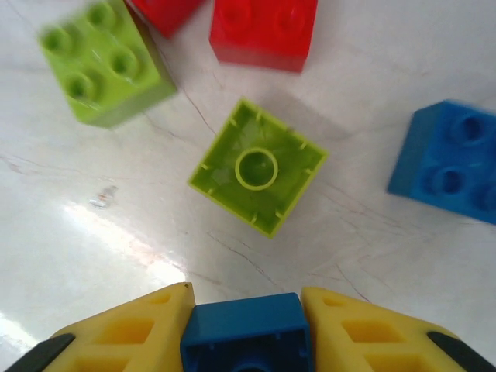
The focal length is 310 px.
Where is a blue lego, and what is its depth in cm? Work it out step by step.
Position in the image: (445, 170)
Edges: (441, 207), (471, 107)
Apparent span = √((471 − 441)² + (207 − 107)²) = 104 px
True span ≈ 3.1 cm
Depth = focal length × true span / apparent span = 310 × 3.1 / 104 = 9.2 cm
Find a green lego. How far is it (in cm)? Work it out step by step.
Position in the image: (259, 166)
Edges: (215, 140), (300, 195)
Apparent span = √((300 − 215)² + (195 − 140)²) = 101 px
True span ≈ 3.1 cm
Depth = focal length × true span / apparent span = 310 × 3.1 / 101 = 9.5 cm
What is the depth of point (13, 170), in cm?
12.2
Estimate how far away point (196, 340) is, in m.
0.071
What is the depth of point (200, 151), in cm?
11.6
